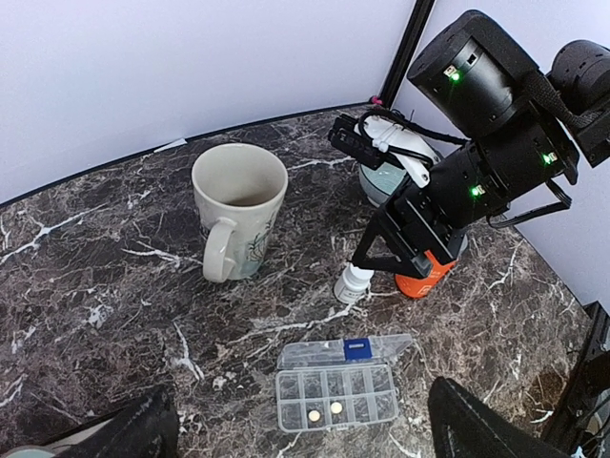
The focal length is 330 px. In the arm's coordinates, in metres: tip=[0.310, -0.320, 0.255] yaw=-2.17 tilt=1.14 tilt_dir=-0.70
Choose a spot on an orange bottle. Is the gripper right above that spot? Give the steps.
Orange bottle: at (416, 288)
Where the gripper would land: (251, 444)
Error right in the image ≈ 0.196 m
Error up in the image ≈ 0.185 m
Image right, in the arm's axes = (cos(yaw), sin(yaw)) = (cos(-2.17), sin(-2.17)) = (-0.564, -0.826)
Image up, in the arm's axes = (-sin(yaw), cos(yaw)) = (0.826, -0.564)
Move = error right × image right + error up × image up = 0.196 × (-0.564, -0.826) + 0.185 × (0.826, -0.564) = (0.042, -0.266) m
New position = tip + move = (0.310, -0.320) + (0.042, -0.266) = (0.352, -0.586) m
Distance to move = √(0.042² + (-0.266)²) = 0.269 m
Lined up (within 0.02 m)? 0.269 ≥ 0.02, so no
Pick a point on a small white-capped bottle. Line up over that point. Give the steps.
Small white-capped bottle: at (353, 283)
Where the gripper would land: (251, 444)
Error right in the image ≈ 0.099 m
Error up in the image ≈ 0.172 m
Image right, in the arm's axes = (cos(yaw), sin(yaw)) = (cos(-2.17), sin(-2.17)) = (-0.564, -0.826)
Image up, in the arm's axes = (-sin(yaw), cos(yaw)) = (0.826, -0.564)
Move = error right × image right + error up × image up = 0.099 × (-0.564, -0.826) + 0.172 × (0.826, -0.564) = (0.086, -0.179) m
New position = tip + move = (0.310, -0.320) + (0.086, -0.179) = (0.396, -0.499) m
Distance to move = √(0.086² + (-0.179)²) = 0.199 m
Lined up before the move (within 0.02 m)? 0.199 ≥ 0.02, so no
